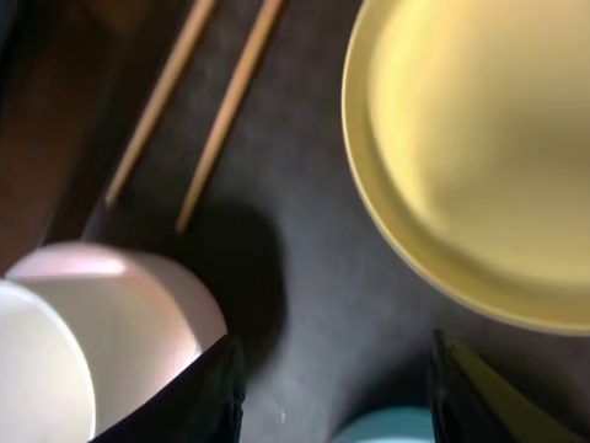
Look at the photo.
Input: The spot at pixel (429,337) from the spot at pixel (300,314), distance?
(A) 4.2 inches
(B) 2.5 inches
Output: (B)
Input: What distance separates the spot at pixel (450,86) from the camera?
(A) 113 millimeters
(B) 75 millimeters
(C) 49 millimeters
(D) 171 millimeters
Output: (D)
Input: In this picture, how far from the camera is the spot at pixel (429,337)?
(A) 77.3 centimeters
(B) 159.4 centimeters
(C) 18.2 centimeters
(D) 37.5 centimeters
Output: (C)
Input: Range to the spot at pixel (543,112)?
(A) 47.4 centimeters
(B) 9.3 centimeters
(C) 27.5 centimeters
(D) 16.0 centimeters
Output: (D)
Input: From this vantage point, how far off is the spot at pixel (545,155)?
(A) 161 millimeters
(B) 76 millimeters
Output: (A)
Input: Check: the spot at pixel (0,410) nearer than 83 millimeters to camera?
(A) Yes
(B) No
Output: (B)
